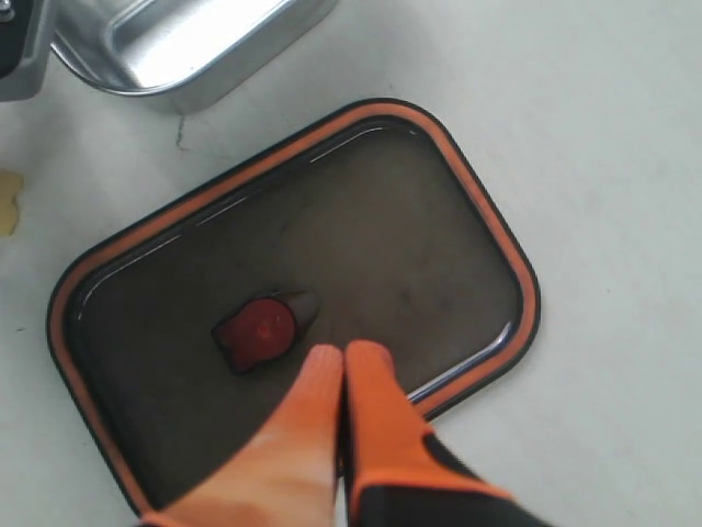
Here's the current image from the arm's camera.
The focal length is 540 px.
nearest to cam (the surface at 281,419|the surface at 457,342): The surface at 281,419.
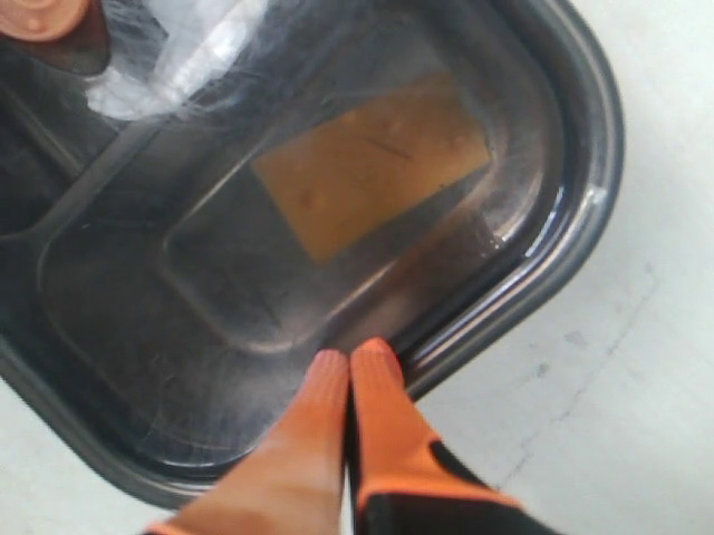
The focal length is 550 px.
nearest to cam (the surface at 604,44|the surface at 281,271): The surface at 604,44.
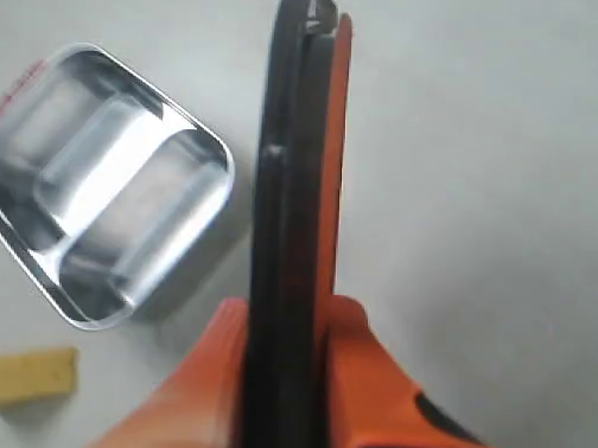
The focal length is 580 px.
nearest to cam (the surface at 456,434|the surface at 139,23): The surface at 456,434.
